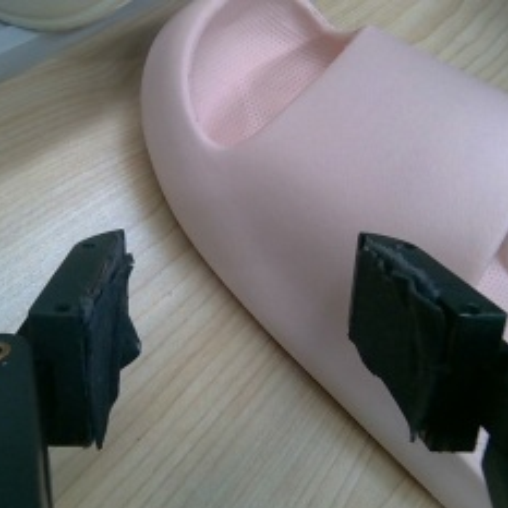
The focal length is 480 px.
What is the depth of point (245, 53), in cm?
18.3
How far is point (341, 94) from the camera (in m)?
0.149
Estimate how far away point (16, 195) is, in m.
0.165
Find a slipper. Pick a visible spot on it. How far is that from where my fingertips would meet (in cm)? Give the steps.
Where the fingertips would meet: at (234, 293), depth ≈ 11.4 cm
Slipper: at (323, 138), depth ≈ 14.5 cm
Ahead = object depth - fingertip depth = 14.5 - 11.4 = 3.1 cm
Right of the fingertips ≈ 3.0 cm
Down from the fingertips ≈ -4.5 cm
Total distance = sqrt(ahead^2 + right^2 + down^2) = sqrt(3.1^2 + 3.0^2 + (-4.5)^2) = 6.2 cm
